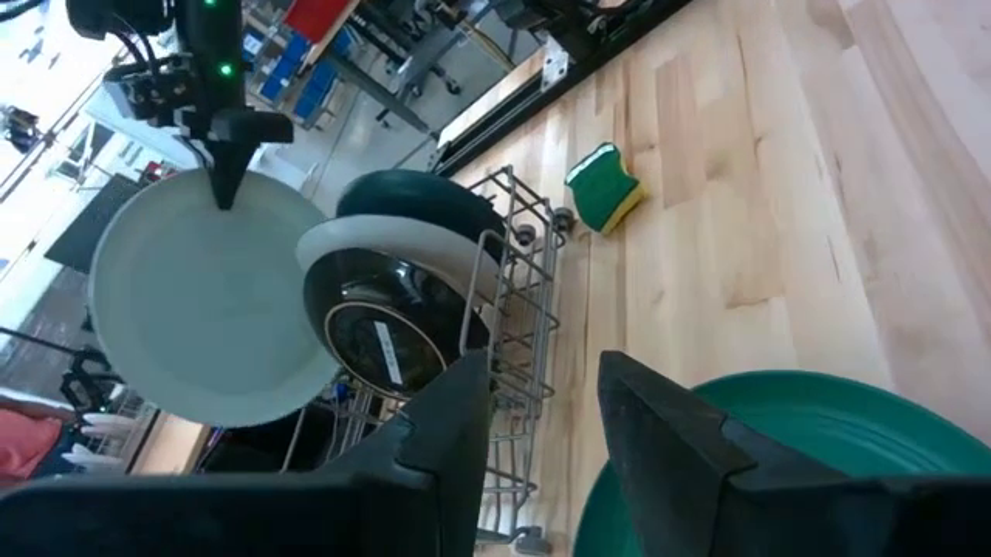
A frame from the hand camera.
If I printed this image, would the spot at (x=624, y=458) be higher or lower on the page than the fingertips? lower
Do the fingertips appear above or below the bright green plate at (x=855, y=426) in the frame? above
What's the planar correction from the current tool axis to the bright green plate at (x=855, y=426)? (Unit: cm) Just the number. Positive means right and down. (18.6, 11.2)
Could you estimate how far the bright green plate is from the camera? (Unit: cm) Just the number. 27.5
